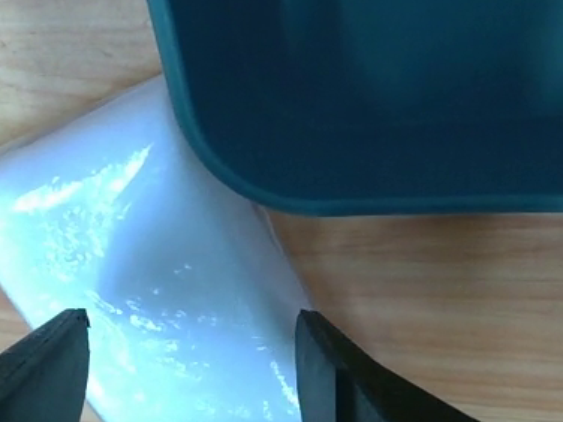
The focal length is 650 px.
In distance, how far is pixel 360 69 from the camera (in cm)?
13.1

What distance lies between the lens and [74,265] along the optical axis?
15.1 centimetres

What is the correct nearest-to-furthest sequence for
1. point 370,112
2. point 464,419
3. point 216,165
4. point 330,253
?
point 464,419 < point 216,165 < point 370,112 < point 330,253

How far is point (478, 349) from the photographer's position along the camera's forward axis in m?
0.166

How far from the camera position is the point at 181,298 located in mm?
152

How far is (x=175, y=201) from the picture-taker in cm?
14.0

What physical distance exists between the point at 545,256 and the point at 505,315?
19 mm

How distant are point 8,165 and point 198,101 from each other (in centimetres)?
6.1

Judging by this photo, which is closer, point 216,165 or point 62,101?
point 216,165

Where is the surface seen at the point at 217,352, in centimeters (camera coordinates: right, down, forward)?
(-1.6, 3.5, 15.9)

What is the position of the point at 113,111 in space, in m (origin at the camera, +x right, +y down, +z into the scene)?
(-0.037, -0.022, 0.137)

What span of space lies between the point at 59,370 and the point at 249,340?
51 millimetres

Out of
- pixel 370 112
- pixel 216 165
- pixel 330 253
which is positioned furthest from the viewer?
pixel 330 253

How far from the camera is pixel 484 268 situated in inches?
5.98

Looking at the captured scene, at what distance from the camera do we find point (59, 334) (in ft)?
0.394

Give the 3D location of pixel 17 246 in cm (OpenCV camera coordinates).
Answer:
(-6.4, 0.8, 15.0)

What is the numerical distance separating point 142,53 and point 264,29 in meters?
0.029

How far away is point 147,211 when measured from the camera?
141mm

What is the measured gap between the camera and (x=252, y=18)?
0.128 meters

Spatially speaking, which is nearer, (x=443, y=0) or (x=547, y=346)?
(x=443, y=0)

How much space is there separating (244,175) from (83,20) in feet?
0.179

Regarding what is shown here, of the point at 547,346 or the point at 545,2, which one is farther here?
the point at 547,346

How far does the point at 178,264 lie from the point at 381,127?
54 millimetres
